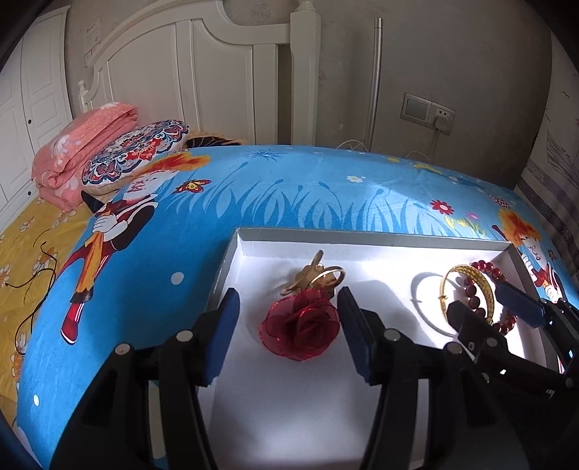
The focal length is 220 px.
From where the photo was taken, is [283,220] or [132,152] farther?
[132,152]

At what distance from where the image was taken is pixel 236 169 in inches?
11.16

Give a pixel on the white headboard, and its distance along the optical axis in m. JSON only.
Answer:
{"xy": [217, 72], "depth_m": 0.568}

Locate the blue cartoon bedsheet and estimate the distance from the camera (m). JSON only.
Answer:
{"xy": [253, 188], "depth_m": 0.259}

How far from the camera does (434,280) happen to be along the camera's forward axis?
15.8 cm

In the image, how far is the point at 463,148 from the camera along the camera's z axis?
51.2 cm

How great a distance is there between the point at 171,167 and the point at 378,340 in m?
0.34

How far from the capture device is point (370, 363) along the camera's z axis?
0.222ft

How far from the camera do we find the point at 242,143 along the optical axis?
0.65 meters

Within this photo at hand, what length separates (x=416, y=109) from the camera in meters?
0.50

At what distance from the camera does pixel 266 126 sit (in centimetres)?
66.9

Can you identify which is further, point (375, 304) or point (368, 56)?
point (368, 56)

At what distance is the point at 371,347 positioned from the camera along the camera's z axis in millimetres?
72

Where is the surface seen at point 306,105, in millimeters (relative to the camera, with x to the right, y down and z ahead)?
(52, -385, 563)

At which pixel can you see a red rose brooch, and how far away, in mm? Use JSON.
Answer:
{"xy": [300, 327], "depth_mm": 115}

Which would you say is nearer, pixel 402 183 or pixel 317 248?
pixel 317 248

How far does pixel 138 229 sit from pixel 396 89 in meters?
0.70

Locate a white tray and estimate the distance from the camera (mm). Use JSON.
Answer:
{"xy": [253, 416], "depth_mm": 98}

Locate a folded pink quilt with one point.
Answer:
(83, 152)

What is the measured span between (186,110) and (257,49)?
1.219 feet

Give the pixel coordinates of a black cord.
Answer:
(45, 297)

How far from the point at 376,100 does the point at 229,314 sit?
606 mm

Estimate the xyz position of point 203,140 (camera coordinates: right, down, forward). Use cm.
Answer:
(-28.0, -32.1, 64.4)
